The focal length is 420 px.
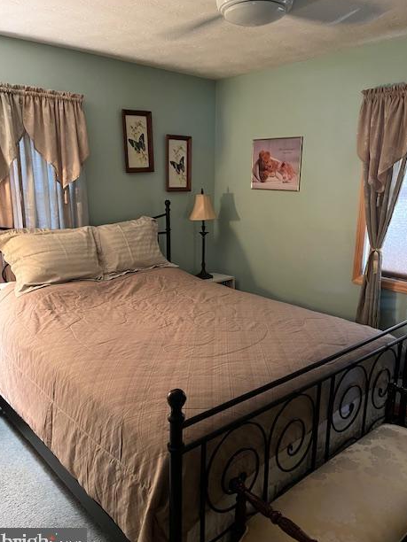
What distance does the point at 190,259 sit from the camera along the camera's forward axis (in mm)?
4120

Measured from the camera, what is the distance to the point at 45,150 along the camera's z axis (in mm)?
2971

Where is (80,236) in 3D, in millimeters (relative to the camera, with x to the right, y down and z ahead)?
(-863, -245, 2938)

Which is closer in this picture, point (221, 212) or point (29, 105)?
point (29, 105)

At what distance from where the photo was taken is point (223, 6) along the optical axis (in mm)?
1940

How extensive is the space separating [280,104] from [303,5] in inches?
51.2

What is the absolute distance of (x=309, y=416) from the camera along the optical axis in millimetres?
1669

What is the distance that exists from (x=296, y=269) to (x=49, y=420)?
2387mm

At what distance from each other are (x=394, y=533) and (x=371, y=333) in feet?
3.38

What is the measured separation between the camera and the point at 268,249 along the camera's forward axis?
3785mm

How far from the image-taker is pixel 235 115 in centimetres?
387

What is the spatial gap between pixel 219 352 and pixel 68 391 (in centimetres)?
65

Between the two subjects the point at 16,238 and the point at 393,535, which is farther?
the point at 16,238

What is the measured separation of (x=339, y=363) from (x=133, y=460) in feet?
3.22

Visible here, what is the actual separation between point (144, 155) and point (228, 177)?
871 millimetres

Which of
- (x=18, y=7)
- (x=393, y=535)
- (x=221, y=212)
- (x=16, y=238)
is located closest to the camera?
(x=393, y=535)

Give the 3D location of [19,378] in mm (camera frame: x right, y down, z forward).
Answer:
(-904, 529, 2055)

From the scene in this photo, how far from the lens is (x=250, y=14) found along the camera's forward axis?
192cm

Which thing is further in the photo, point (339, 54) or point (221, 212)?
point (221, 212)

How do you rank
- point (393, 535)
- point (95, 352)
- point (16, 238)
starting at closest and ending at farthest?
point (393, 535)
point (95, 352)
point (16, 238)

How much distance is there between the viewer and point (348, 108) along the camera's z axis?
3.05m

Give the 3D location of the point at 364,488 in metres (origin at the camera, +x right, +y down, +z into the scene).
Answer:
(0.56, 0.76, 1.45)

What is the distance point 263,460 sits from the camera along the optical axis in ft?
4.85
